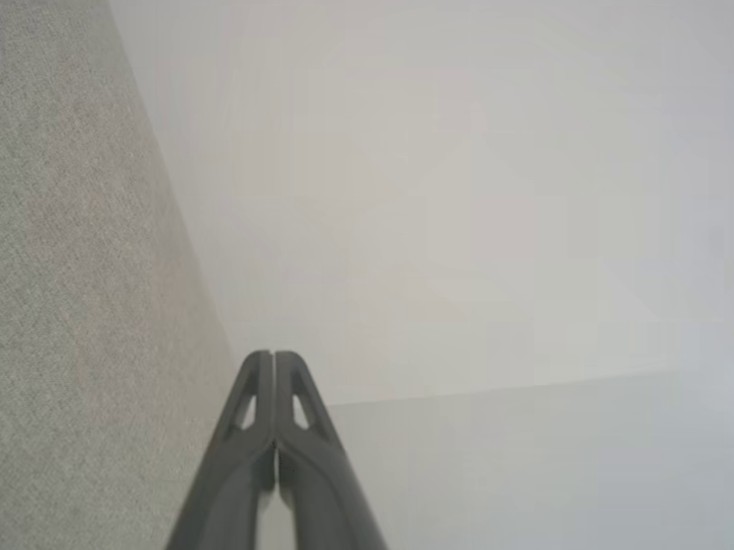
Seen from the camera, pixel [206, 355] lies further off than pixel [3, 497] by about 9in.
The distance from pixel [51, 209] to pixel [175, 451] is 7in.
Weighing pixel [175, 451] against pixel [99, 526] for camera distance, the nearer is pixel [99, 526].
